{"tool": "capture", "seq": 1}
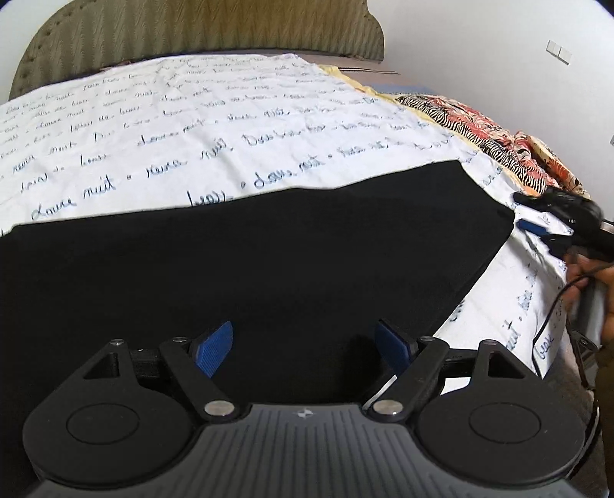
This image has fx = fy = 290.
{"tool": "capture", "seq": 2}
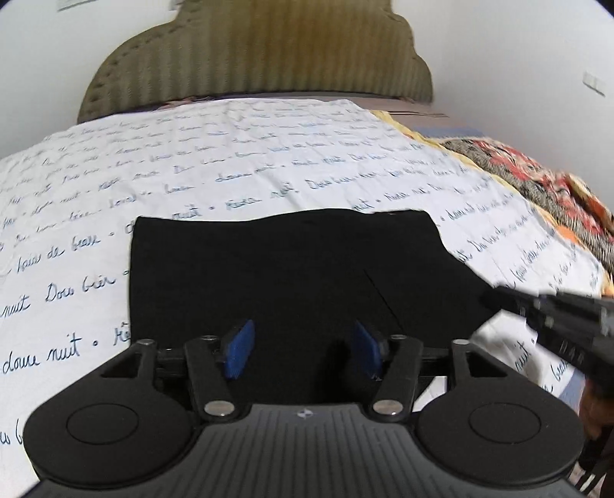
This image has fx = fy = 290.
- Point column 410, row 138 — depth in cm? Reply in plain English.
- 72.2 centimetres or so.
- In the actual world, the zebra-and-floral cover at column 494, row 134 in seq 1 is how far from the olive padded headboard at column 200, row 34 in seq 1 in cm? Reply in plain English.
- Roughly 114.0 centimetres.
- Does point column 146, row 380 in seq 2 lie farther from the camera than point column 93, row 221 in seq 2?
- no
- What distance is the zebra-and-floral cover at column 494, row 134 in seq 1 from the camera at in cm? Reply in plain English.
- The depth is 76.9 centimetres.
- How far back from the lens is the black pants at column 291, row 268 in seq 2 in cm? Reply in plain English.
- About 25.0 centimetres from the camera.
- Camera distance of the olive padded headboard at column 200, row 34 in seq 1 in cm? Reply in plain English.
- Roughly 80.0 centimetres from the viewpoint.
